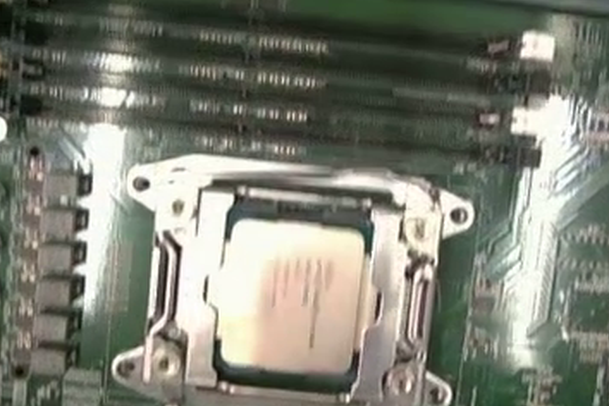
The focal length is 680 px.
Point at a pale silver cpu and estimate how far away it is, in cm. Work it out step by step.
Position in the image: (291, 293)
Edge pixels: (151, 278), (433, 300)
Size in pixels = √((433 - 151)² + (300 - 278)²) = 283 px
Real size ≈ 8.4 cm
Depth = focal length × real size / size in pixels = 680 × 8.4 / 283 = 20.2 cm
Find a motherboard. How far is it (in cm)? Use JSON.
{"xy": [128, 224], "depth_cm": 20.4}
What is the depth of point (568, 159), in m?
0.208
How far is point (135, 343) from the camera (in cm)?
20.6
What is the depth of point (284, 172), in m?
0.202
